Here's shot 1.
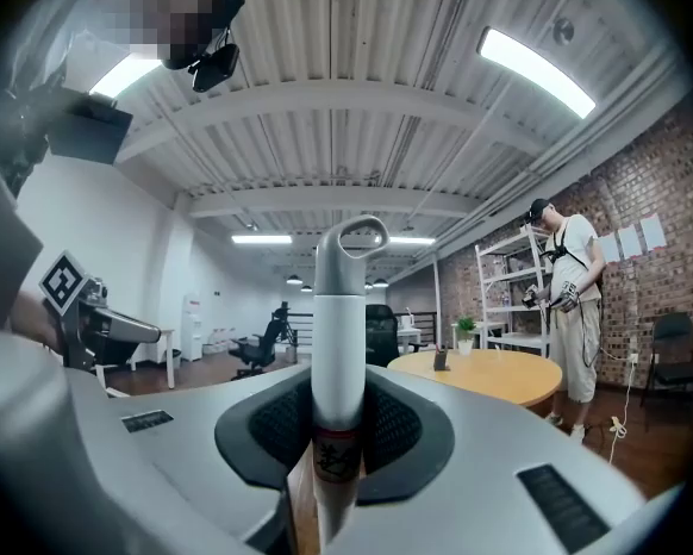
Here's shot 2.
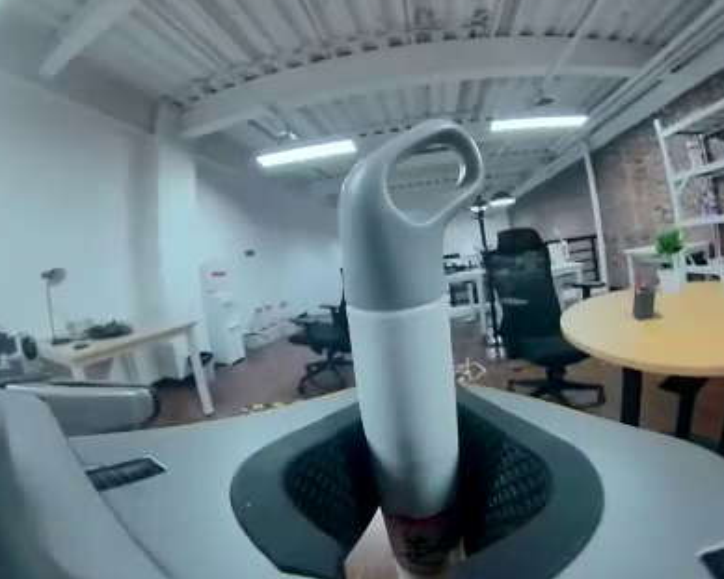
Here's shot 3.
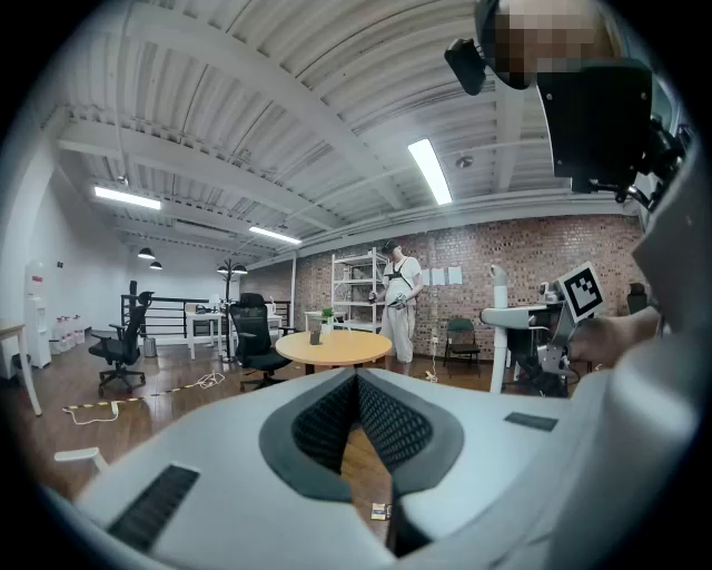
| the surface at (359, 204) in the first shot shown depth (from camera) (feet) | 11 |
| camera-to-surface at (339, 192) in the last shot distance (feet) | 10 |
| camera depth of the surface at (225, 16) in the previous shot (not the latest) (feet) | 6 |
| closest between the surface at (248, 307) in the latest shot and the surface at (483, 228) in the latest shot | surface at (248, 307) in the latest shot |
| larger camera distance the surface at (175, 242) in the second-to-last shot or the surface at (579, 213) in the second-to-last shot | surface at (579, 213) in the second-to-last shot |
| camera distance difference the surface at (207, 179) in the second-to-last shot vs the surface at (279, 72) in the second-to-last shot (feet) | 5 |
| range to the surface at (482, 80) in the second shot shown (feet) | 10 |
